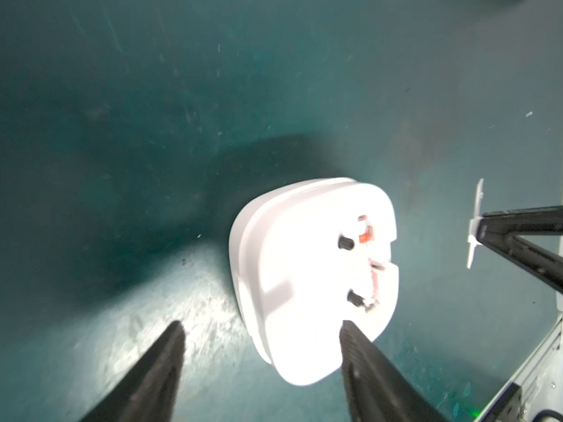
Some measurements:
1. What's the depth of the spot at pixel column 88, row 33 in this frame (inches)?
3.2 inches
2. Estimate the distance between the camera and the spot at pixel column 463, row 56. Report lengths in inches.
8.8 inches
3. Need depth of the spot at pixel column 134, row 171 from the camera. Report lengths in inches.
3.8 inches
